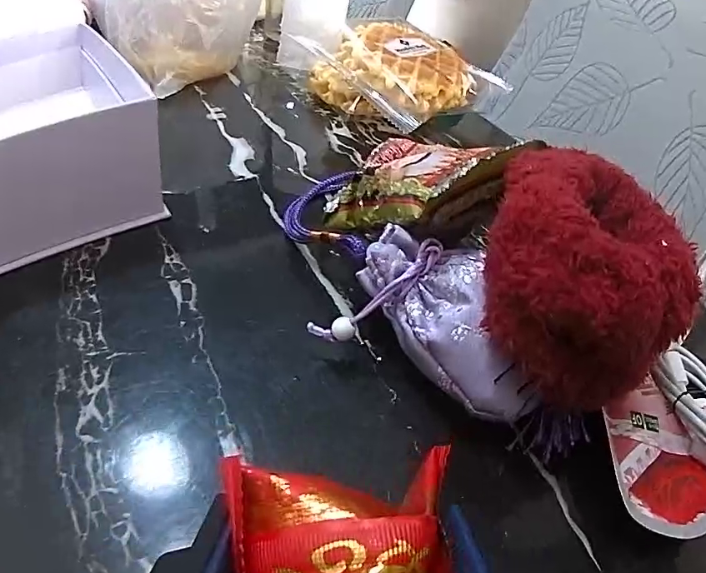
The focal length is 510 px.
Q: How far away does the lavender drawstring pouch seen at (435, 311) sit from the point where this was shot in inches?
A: 6.2 inches.
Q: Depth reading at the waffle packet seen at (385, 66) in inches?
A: 11.7 inches.
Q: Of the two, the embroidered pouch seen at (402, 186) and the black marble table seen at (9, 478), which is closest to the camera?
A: The black marble table.
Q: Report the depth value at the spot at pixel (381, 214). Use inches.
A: 7.4 inches.
